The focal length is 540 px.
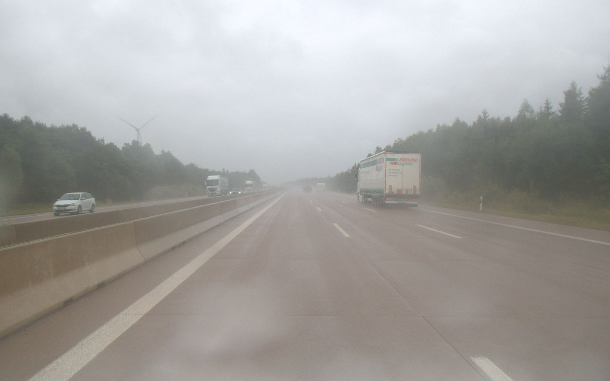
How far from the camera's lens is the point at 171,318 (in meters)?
6.22

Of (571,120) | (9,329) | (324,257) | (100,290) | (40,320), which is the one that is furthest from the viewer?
(571,120)

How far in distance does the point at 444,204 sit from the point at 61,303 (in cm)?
3290

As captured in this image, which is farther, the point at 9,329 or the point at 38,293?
the point at 38,293

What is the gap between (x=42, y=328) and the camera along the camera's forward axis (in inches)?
224

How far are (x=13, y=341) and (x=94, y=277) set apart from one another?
2.38 metres

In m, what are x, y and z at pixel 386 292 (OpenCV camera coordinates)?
(1.20, 1.42, 7.91)

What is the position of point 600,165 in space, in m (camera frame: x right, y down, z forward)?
(24.48, -2.01, 44.53)

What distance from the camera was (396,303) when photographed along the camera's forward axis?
7158 millimetres

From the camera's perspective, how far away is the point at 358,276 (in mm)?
9185

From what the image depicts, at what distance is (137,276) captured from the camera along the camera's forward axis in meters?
9.11

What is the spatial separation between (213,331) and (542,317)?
3.86m

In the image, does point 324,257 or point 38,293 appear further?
point 324,257

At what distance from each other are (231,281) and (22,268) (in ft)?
11.2

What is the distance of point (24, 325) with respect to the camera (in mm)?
5579

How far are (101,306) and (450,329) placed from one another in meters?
4.28

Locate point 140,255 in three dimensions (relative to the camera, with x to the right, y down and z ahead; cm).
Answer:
(-308, 116, 1009)

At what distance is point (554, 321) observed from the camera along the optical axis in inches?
246

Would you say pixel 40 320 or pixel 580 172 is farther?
pixel 580 172

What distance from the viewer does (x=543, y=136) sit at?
49915mm

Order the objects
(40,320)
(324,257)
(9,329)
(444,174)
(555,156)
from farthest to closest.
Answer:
(555,156)
(444,174)
(324,257)
(40,320)
(9,329)

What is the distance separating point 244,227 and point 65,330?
45.0 feet

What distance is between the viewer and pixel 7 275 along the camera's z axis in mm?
5575
